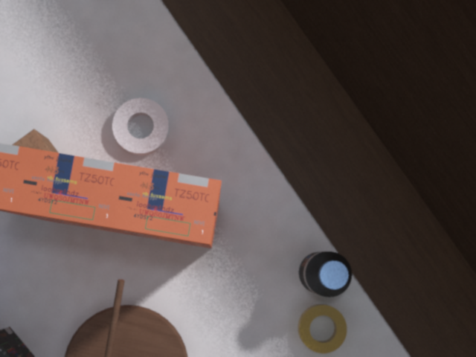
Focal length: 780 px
**Answer this for the image: point (133, 326) closer to the camera than the box at (108, 195)? Write 1 for yes and 0 for no.**
0

**Is point (369, 341) at a shallower depth than point (357, 41)? Write 1 for yes and 0 for no.**
1

**Give the depth of the bottle at (325, 274) relative to the camera.**
83.1 centimeters.

**Check if point (144, 228) is closer to camera than point (132, 339). Write 1 for yes and 0 for no.**
1

**Work out how far the bottle at (325, 274) is from the box at (108, 195).**
About 27.9 centimeters, straight-line.

